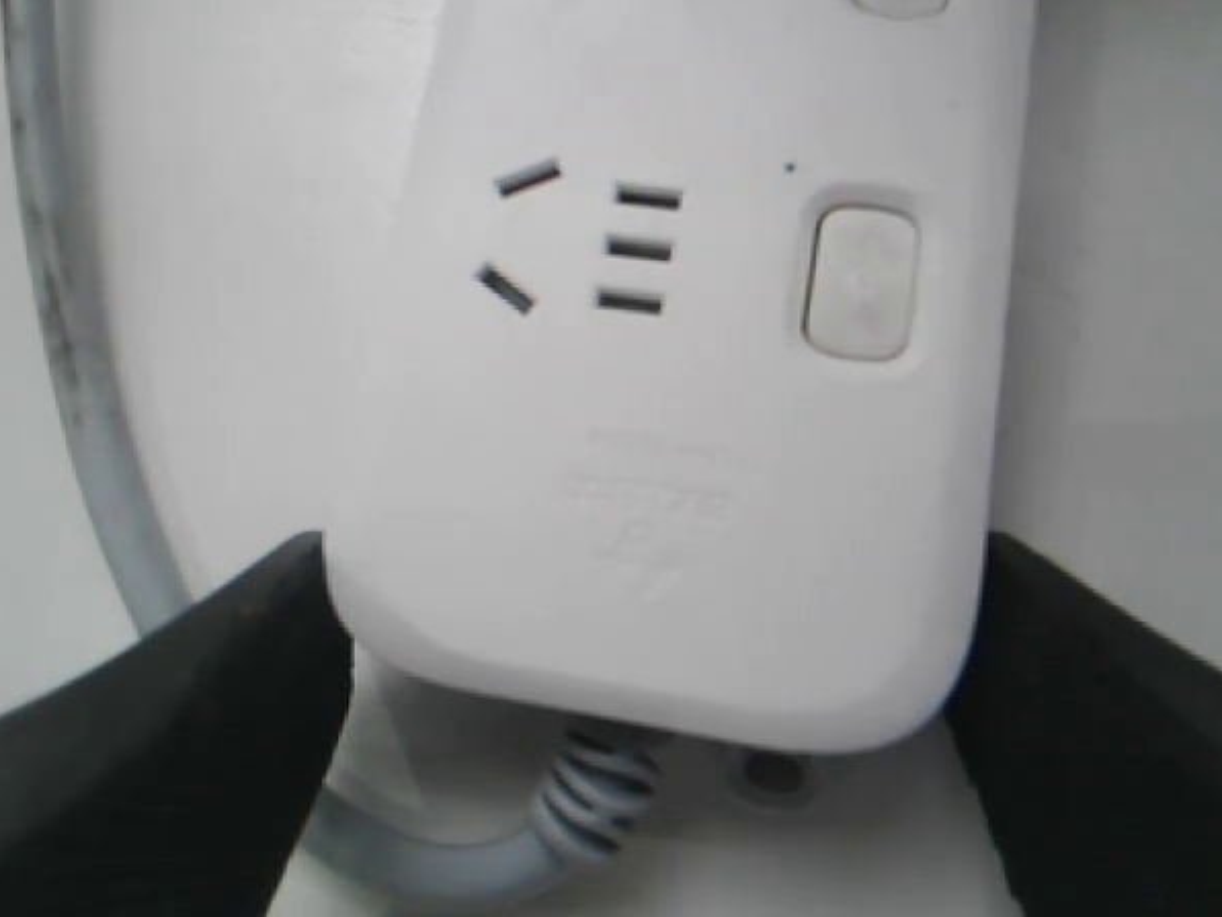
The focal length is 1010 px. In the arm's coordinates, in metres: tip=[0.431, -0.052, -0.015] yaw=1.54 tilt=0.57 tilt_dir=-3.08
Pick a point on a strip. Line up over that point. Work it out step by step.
Strip: at (673, 466)
Spot straight below the gripper: (660, 648)
Offset right in the picture ≈ 0.002 m
Offset up in the picture ≈ 0.018 m
Picture right, in the arm's axes = (cos(yaw), sin(yaw)) = (cos(1.54), sin(1.54)) = (0.031, 1.000)
Picture up, in the arm's axes = (-sin(yaw), cos(yaw)) = (-1.000, 0.031)
Move = offset right * picture right + offset up * picture up = 0.002 * (0.031, 1.000) + 0.018 * (-1.000, 0.031) = (-0.018, 0.003) m
Target = tip + move = (0.431, -0.052) + (-0.018, 0.003) = (0.413, -0.049) m
Length of the move = sqrt((-0.018)^2 + 0.003^2) = 0.018 m
Lined up already (within 0.02 m)? 0.018 < 0.02, so yes
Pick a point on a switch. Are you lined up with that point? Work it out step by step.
Switch: at (860, 280)
Spot straight below the gripper: (660, 648)
Offset right in the picture ≈ 0.021 m
Offset up in the picture ≈ 0.037 m
Picture right, in the arm's axes = (cos(yaw), sin(yaw)) = (cos(1.54), sin(1.54)) = (0.031, 1.000)
Picture up, in the arm's axes = (-sin(yaw), cos(yaw)) = (-1.000, 0.031)
Move = offset right * picture right + offset up * picture up = 0.021 * (0.031, 1.000) + 0.037 * (-1.000, 0.031) = (-0.036, 0.022) m
Target = tip + move = (0.431, -0.052) + (-0.036, 0.022) = (0.395, -0.030) m
Length of the move = sqrt((-0.036)^2 + 0.022^2) = 0.042 m
Lined up (within 0.02 m)? 0.042 >= 0.02, so no
